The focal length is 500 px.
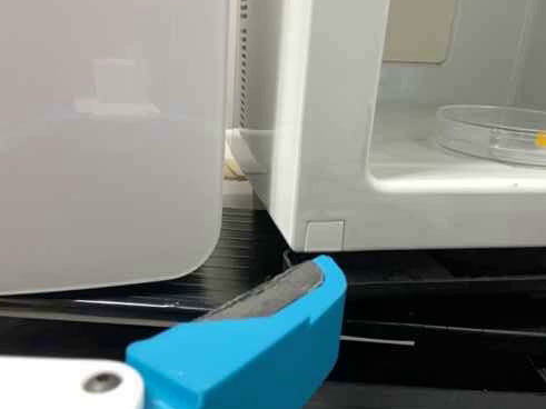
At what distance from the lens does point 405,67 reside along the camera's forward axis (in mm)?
509

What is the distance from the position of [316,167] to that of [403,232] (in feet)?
0.18

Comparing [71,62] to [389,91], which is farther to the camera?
[389,91]

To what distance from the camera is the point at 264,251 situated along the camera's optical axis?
33.3 centimetres

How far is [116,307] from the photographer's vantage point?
27.7 cm

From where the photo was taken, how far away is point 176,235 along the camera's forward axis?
0.897ft

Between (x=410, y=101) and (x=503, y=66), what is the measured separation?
0.10 m

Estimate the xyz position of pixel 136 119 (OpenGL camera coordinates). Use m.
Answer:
(-0.067, 0.042, -0.243)

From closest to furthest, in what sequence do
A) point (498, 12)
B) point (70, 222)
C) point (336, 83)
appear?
point (336, 83), point (70, 222), point (498, 12)

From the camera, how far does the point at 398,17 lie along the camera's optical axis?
0.49 meters

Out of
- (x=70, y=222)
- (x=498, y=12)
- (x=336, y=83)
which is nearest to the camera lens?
(x=336, y=83)

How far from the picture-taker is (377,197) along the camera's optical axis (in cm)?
24.0

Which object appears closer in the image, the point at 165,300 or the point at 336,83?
the point at 336,83

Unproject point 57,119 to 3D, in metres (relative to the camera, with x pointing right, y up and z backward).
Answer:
(-0.102, 0.040, -0.236)

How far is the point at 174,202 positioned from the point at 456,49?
1.226ft

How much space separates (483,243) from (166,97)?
0.17 meters

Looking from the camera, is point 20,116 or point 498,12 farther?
point 498,12

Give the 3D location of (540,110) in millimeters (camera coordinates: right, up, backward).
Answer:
(261, 91, -500)

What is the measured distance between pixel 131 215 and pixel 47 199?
4.2 centimetres

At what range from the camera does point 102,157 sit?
24.7 cm

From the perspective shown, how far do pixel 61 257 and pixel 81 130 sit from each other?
72 mm

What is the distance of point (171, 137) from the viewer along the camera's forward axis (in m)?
0.25

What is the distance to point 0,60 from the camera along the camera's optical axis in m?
0.22
